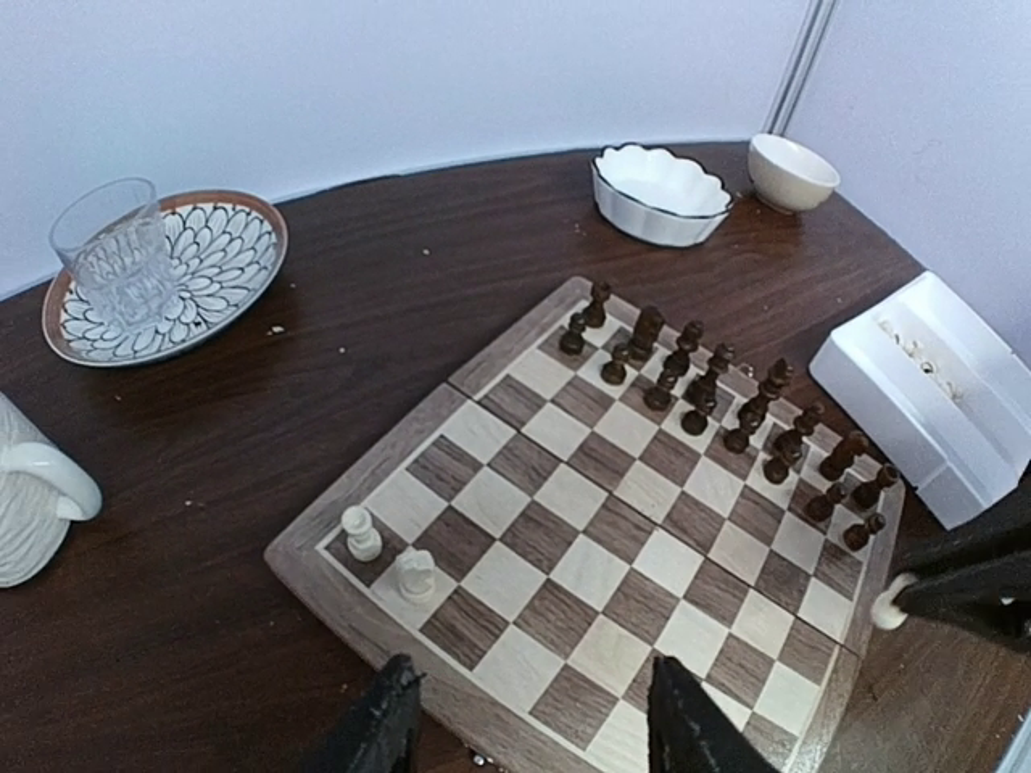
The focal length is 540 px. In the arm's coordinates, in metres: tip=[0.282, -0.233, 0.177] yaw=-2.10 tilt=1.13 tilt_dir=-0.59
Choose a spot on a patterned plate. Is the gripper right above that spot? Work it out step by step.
Patterned plate: pixel (227, 234)
Spot straight below the gripper: (487, 738)
Offset right in the picture: about -0.245 m
Offset up in the picture: about 0.340 m
Picture right, in the arm's axes = (cos(yaw), sin(yaw)) = (cos(-2.10), sin(-2.10)) = (-0.505, -0.863)
Picture up, in the arm's axes = (-sin(yaw), cos(yaw)) = (0.863, -0.505)
Move = offset right * picture right + offset up * picture up = -0.245 * (-0.505, -0.863) + 0.340 * (0.863, -0.505) = (0.417, 0.040) m
Goal = tip + move = (0.282, -0.233) + (0.417, 0.040) = (0.699, -0.193) m
Length of the move = sqrt(0.417^2 + 0.040^2) = 0.419 m
Lined up (within 0.02 m)? 0.419 >= 0.02, so no
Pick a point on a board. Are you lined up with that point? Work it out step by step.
Board: pixel (600, 538)
Spot straight below the gripper: (487, 738)
Offset right in the picture: about 0.052 m
Offset up in the picture: about 0.100 m
Picture right, in the arm's axes = (cos(yaw), sin(yaw)) = (cos(-2.10), sin(-2.10)) = (-0.505, -0.863)
Picture up, in the arm's axes = (-sin(yaw), cos(yaw)) = (0.863, -0.505)
Move = offset right * picture right + offset up * picture up = 0.052 * (-0.505, -0.863) + 0.100 * (0.863, -0.505) = (0.060, -0.095) m
Goal = tip + move = (0.282, -0.233) + (0.060, -0.095) = (0.342, -0.328) m
Length of the move = sqrt(0.060^2 + (-0.095)^2) = 0.112 m
Lined up (within 0.02 m)? 0.112 >= 0.02, so no
